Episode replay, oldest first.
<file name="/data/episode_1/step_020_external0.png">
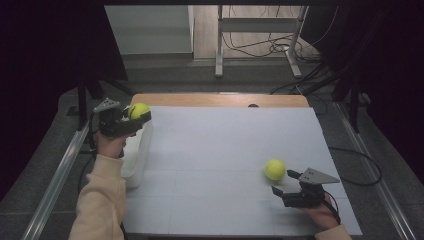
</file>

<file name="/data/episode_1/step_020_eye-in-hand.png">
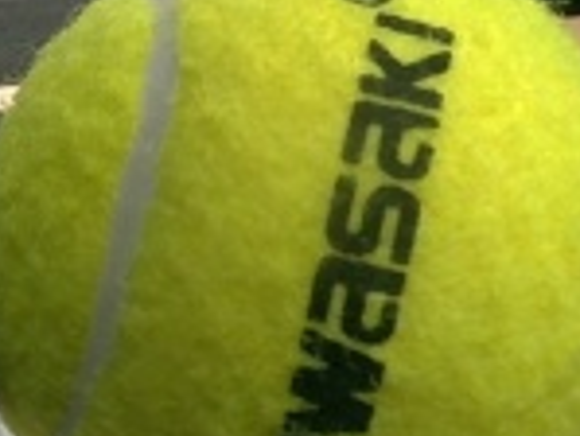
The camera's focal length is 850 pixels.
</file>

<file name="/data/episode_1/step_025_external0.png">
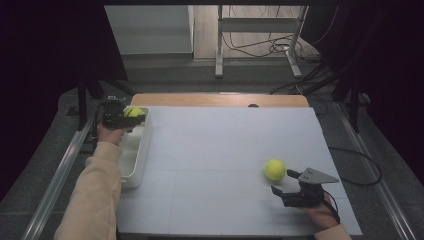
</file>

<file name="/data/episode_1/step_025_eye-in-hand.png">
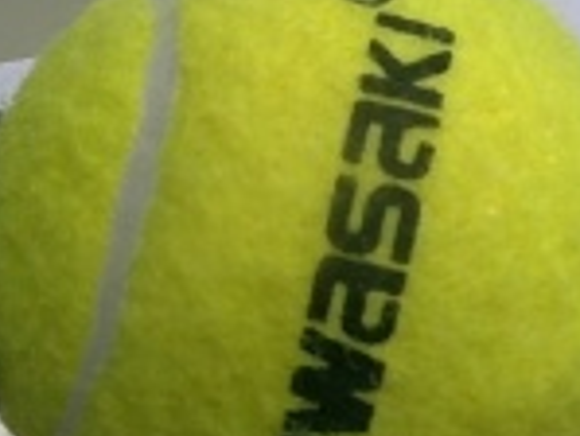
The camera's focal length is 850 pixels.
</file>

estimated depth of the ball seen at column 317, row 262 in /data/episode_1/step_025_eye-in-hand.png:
6.8 cm
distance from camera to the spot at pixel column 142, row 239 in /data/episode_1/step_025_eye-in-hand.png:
7.0 cm
